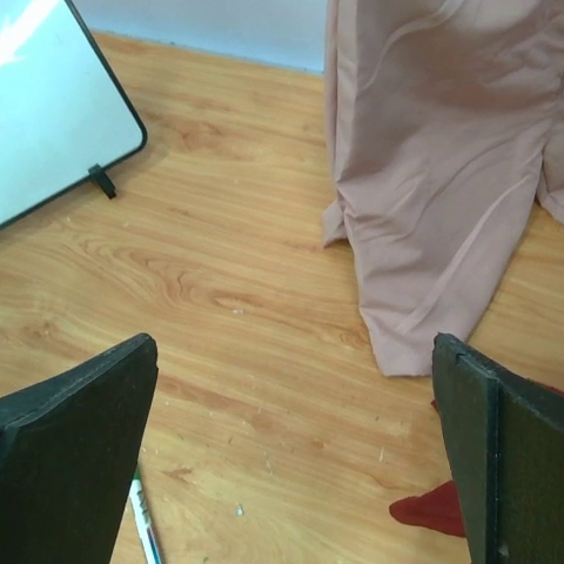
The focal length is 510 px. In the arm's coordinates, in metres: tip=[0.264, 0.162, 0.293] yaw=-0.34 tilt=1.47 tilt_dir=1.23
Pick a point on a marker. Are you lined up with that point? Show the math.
Marker: at (143, 519)
Where the gripper would land if lowered straight down: (315, 516)
Offset right in the image ~ -0.127 m
Offset up in the image ~ -0.005 m
Image right, in the arm's axes = (cos(yaw), sin(yaw)) = (cos(-0.34), sin(-0.34)) = (0.943, -0.333)
Image up, in the arm's axes = (-sin(yaw), cos(yaw)) = (0.333, 0.943)
Move = offset right * image right + offset up * image up = -0.127 * (0.943, -0.333) + (-0.005) * (0.333, 0.943) = (-0.121, 0.038) m
Goal = tip + move = (0.264, 0.162) + (-0.121, 0.038) = (0.143, 0.200) m
Distance to move = sqrt((-0.121)**2 + 0.038**2) = 0.127 m
Lined up (within 0.02 m)? 0.127 >= 0.02, so no
